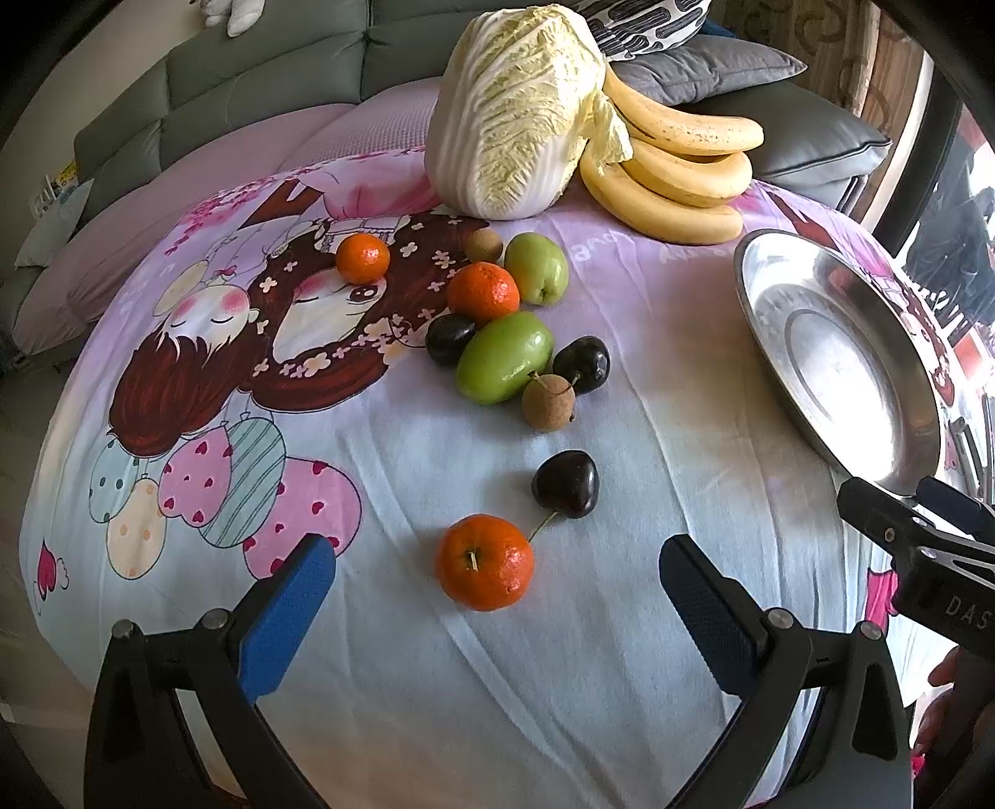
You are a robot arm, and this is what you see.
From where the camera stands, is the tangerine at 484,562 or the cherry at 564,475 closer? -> The tangerine.
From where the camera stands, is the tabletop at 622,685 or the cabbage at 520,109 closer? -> The tabletop.
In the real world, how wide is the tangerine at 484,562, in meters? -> 0.038 m.
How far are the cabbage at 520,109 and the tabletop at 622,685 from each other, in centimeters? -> 30.2 cm.
